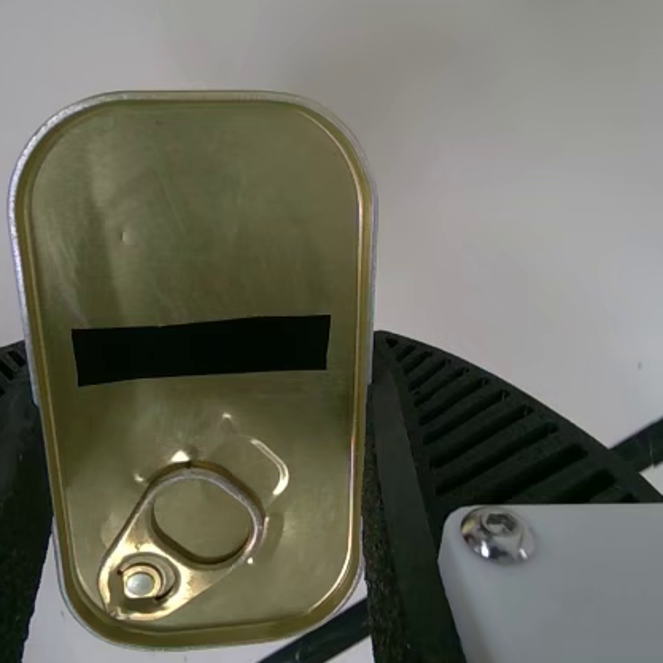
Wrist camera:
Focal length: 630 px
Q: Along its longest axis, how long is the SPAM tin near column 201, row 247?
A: 9.4cm
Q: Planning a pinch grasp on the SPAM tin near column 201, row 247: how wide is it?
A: 5.5cm
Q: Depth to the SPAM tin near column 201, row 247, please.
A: 9.8cm
